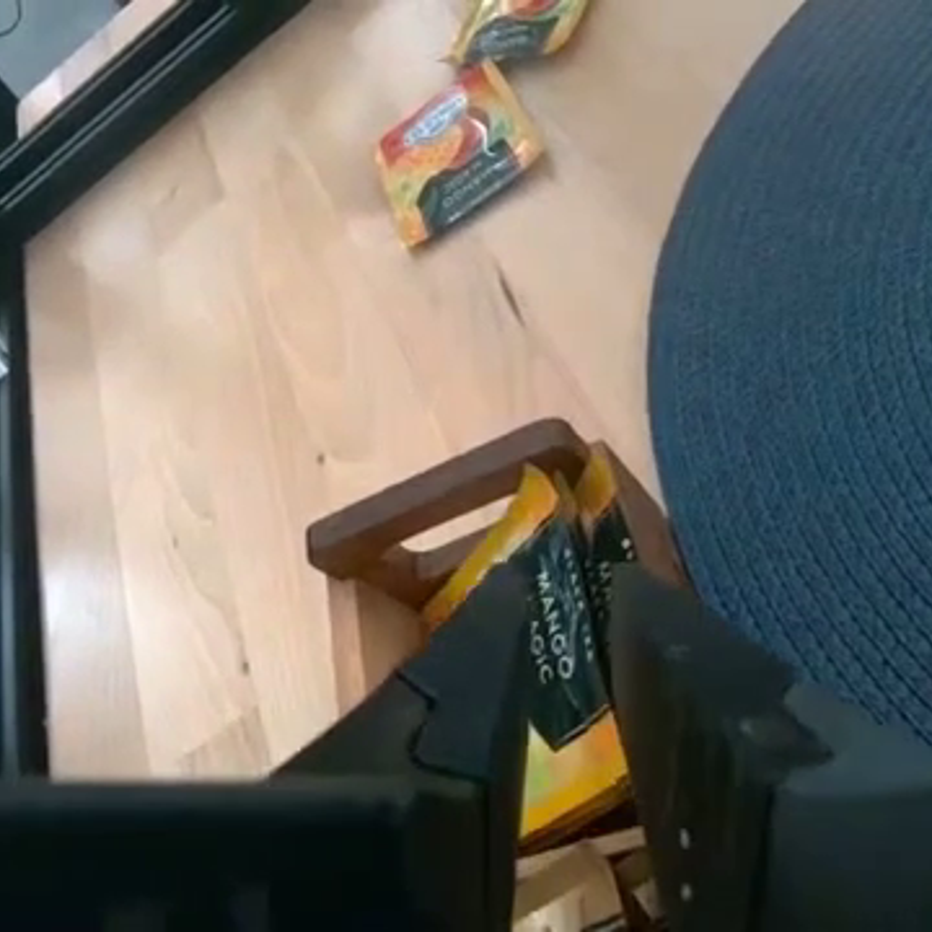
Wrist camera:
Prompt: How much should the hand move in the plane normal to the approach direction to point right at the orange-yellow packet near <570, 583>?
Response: Move 0.1 centimetres right and 2.1 centimetres down.

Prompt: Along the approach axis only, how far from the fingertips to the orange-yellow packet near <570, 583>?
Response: That'd be 4.5 centimetres.

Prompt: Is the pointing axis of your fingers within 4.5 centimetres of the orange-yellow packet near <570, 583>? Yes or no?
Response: Yes.

